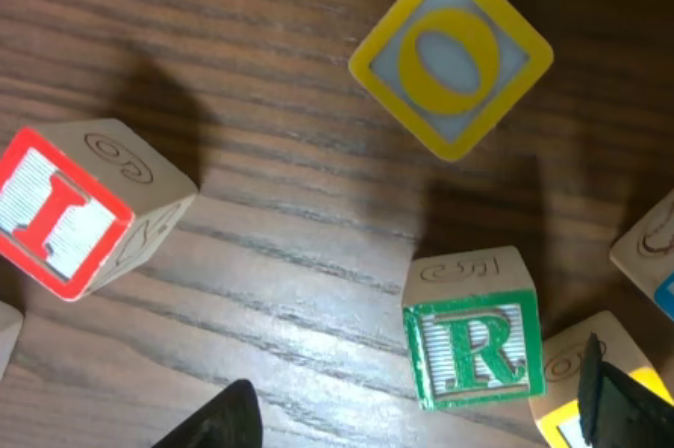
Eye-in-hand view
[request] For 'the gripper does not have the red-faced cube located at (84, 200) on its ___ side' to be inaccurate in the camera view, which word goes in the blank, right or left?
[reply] left
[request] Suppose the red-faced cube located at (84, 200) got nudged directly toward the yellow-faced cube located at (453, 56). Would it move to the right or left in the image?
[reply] right
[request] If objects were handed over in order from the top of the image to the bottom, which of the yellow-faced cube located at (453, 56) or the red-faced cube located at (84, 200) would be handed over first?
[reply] the yellow-faced cube
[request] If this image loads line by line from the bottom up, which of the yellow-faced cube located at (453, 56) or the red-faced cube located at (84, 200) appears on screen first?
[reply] the red-faced cube
